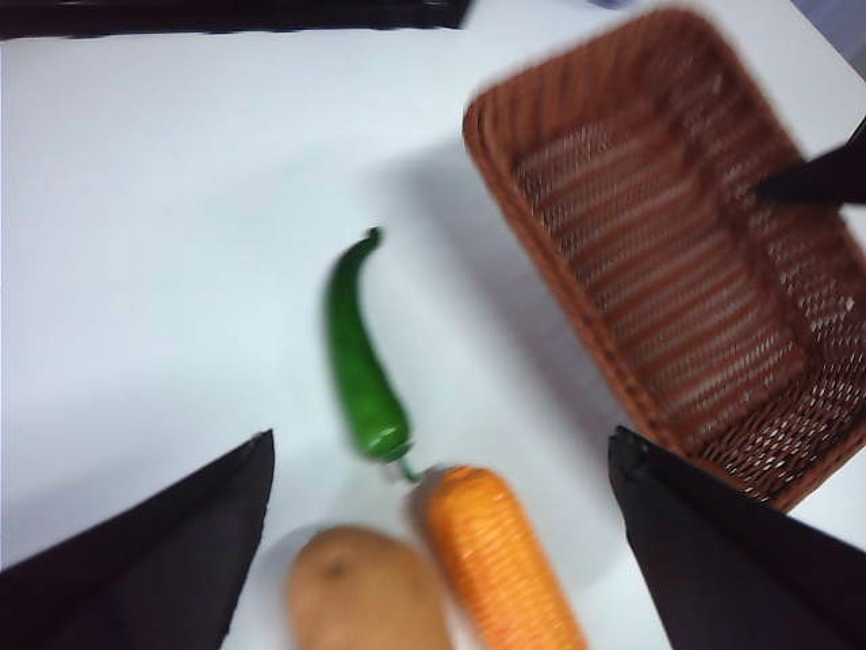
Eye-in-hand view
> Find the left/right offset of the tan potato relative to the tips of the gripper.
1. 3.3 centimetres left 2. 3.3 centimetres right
1. 3.3 centimetres left
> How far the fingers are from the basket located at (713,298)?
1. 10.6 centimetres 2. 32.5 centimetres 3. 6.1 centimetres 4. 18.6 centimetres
2. 32.5 centimetres
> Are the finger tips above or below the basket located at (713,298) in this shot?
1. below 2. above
1. below
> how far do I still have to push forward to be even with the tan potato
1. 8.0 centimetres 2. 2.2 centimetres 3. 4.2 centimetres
1. 8.0 centimetres
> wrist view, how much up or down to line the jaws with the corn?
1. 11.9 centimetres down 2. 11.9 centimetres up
1. 11.9 centimetres down
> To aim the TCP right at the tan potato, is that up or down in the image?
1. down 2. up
1. down
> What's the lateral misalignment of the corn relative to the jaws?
1.6 centimetres right
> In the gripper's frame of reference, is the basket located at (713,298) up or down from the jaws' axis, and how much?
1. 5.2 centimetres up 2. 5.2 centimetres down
2. 5.2 centimetres down
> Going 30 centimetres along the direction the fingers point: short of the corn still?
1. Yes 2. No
2. No
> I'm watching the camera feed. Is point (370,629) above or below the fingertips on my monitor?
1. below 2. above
1. below
